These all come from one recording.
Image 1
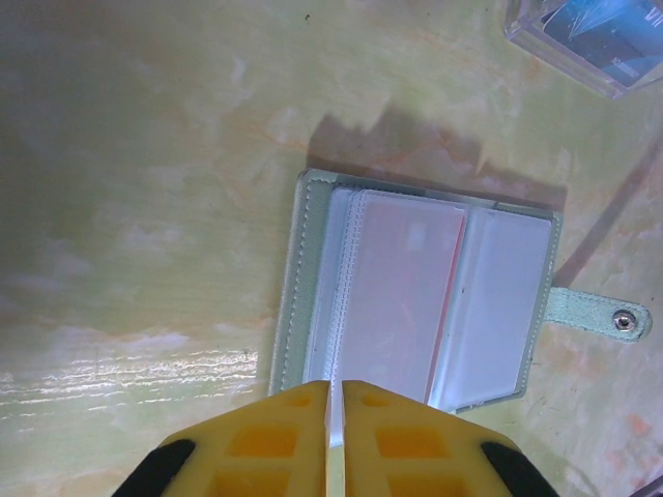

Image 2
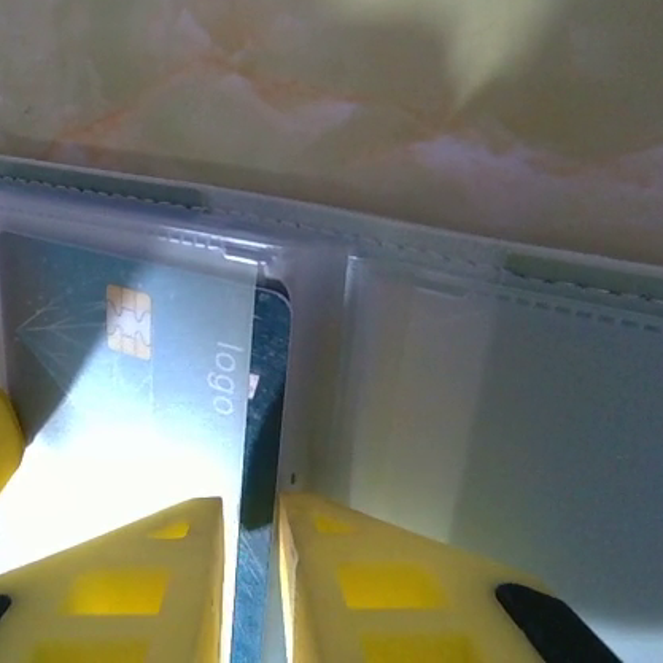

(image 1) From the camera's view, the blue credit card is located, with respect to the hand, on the right.
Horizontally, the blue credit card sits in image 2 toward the left.
